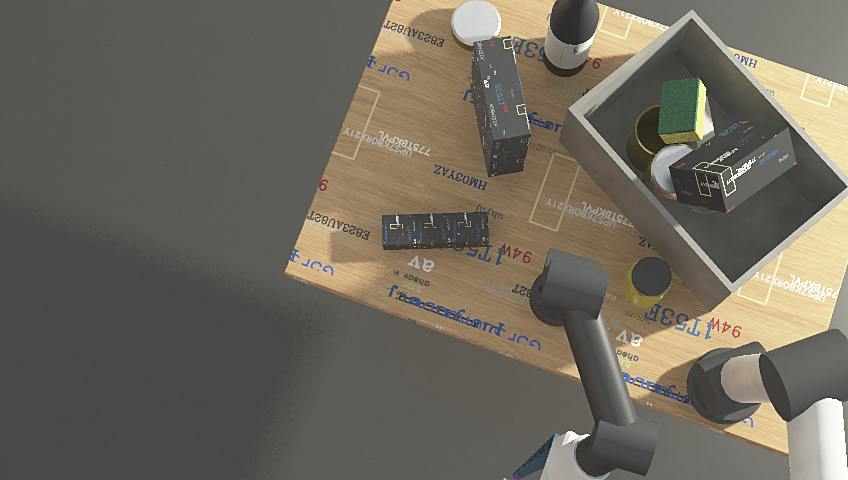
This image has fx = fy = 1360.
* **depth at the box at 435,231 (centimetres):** 222
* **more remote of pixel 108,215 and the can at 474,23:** pixel 108,215
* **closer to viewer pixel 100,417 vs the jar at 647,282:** jar at 647,282
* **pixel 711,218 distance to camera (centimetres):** 226
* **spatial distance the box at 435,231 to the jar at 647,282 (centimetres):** 35
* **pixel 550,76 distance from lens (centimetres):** 232
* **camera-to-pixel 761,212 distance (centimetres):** 226
